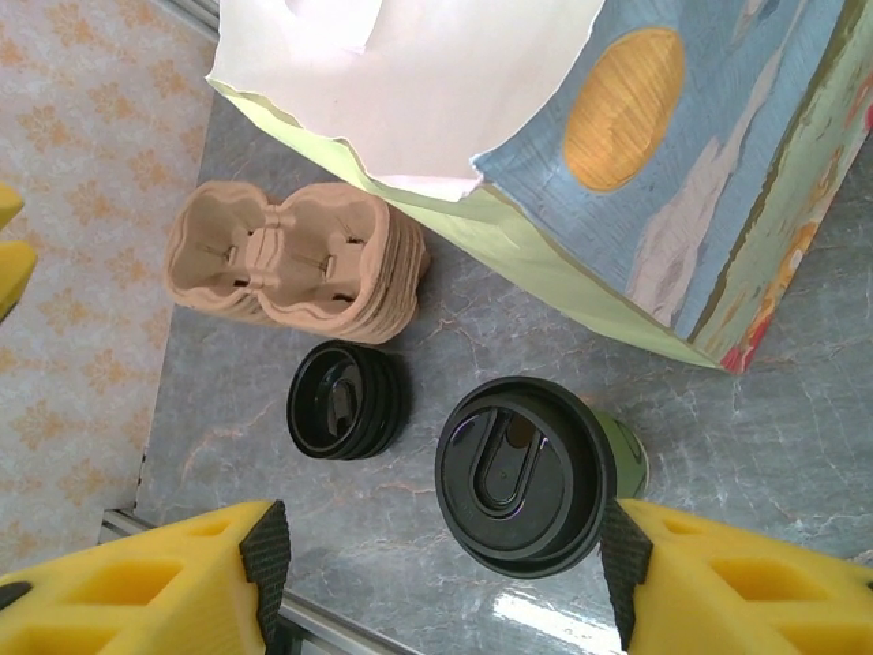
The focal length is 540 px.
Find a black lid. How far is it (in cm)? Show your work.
Location: (525, 467)
Endpoints: (525, 378), (525, 576)
Apparent size = 576 - 378 = 198 px
Real size ≈ 8.6 cm
Distance = focal length × real size / apparent size = 540 × 8.6 / 198 = 23.5 cm
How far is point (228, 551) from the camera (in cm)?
7.2
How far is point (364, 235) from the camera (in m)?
0.40
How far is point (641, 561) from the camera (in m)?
0.08
